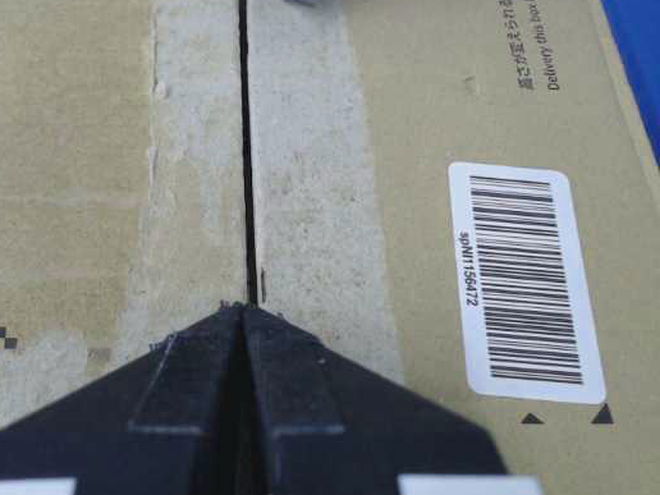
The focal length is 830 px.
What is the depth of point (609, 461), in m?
0.16
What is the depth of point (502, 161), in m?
0.20
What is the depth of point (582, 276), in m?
0.18
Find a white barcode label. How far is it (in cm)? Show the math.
Location: (519, 284)
Opposite edges: (459, 290), (586, 278)
Size in pixels = sqrt((586 - 459)^2 + (290 - 278)^2) = 128 px
Actual size: about 2.9 cm
Distance from the camera = focal length * actual size / size in pixels = 830 * 2.9 / 128 = 18.8 cm
